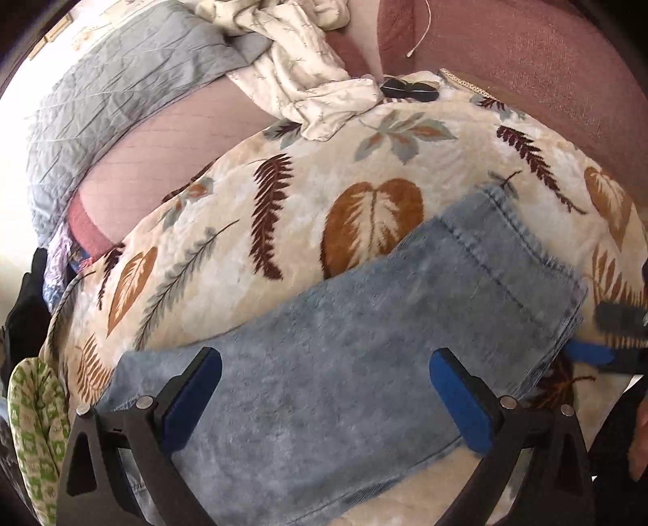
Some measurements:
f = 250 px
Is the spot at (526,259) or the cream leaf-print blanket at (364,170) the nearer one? the spot at (526,259)
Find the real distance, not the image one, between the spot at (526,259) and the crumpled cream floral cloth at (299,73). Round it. 48 cm
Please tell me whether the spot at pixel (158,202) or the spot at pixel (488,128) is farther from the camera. the spot at pixel (158,202)
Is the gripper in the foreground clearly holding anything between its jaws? No, its jaws are open over the fabric and don't clearly hold anything.
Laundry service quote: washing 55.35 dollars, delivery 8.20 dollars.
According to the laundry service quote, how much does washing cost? 55.35 dollars
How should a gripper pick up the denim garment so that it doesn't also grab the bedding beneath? Pinch just the denim at an edge and lift it slowly, checking that the blanket stays down.
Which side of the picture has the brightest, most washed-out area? The upper left
